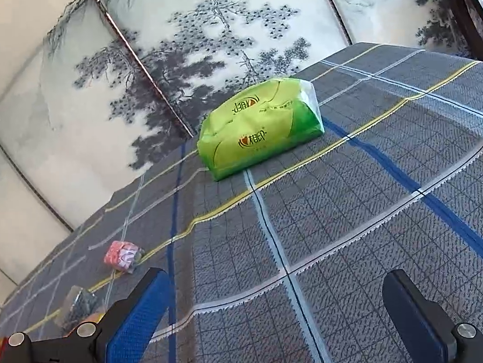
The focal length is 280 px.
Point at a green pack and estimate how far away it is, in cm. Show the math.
Pixel: (272, 116)
Opposite edges: (198, 149), (315, 97)
Size in pixels = sqrt((315 - 198)^2 + (149 - 97)^2) = 128 px
Real size ≈ 13.9 cm
Depth = focal length * real size / size in pixels = 280 * 13.9 / 128 = 30.4 cm
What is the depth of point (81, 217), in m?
0.692
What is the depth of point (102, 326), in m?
0.067
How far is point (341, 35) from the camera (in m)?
0.666
